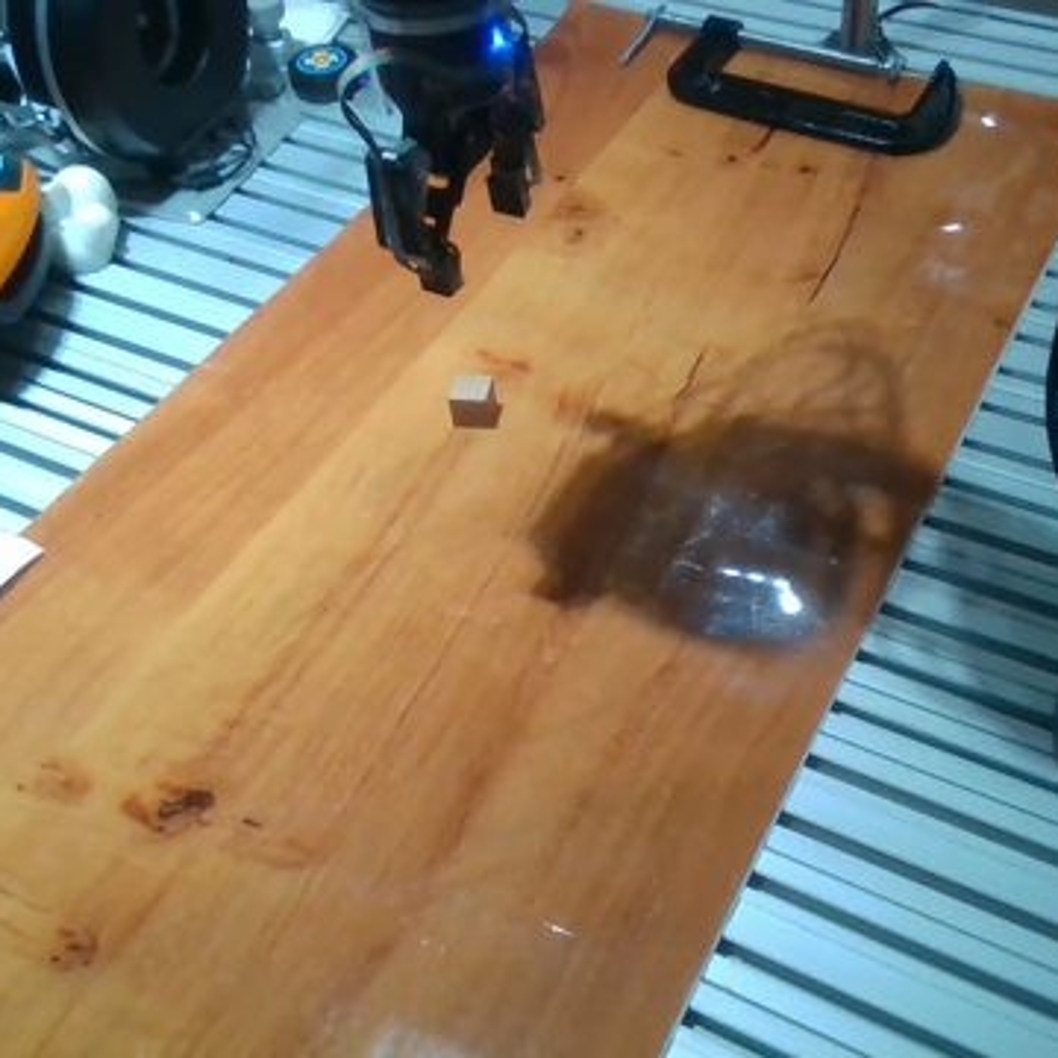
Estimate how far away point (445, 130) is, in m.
0.755
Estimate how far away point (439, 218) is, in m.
0.776
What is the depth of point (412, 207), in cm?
74.8
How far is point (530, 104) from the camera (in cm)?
82.6
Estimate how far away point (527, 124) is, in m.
0.839
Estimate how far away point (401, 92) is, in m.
0.733
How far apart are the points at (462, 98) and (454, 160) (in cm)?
4.4
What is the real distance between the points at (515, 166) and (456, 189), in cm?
8.1
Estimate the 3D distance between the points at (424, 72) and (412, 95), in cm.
1.8
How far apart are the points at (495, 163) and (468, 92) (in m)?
0.119
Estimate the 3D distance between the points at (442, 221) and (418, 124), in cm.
5.8
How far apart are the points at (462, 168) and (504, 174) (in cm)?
8.4
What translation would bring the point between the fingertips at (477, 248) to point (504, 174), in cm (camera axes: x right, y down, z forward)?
1.6, -4.7, 0.5
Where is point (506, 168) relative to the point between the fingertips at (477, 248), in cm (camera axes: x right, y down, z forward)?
1.8, -5.0, 0.0
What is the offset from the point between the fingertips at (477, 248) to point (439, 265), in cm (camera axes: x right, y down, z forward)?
-1.7, 2.0, -4.6
